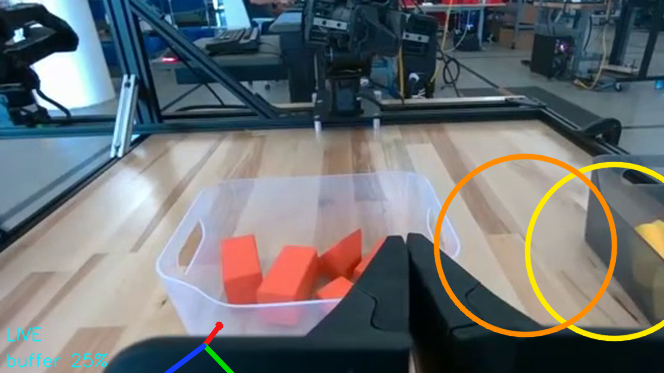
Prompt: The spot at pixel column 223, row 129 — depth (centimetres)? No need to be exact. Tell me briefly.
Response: Estimated at 76 cm.

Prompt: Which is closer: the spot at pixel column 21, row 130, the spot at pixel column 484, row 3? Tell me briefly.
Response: The spot at pixel column 21, row 130.

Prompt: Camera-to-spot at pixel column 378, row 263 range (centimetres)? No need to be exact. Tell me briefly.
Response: 9 cm.

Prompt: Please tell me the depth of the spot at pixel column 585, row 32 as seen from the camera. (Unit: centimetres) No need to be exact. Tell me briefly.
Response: 444 cm.

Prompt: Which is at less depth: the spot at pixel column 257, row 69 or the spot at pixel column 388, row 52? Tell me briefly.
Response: Pretty sure it's the spot at pixel column 388, row 52.

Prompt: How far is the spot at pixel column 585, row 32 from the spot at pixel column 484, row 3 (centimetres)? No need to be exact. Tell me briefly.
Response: That's roughly 124 cm.

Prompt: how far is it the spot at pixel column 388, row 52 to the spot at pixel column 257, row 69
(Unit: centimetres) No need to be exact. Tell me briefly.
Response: It comes to 70 cm.

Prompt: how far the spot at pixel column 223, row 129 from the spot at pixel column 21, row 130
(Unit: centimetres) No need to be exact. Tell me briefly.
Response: Best guess: 37 cm.

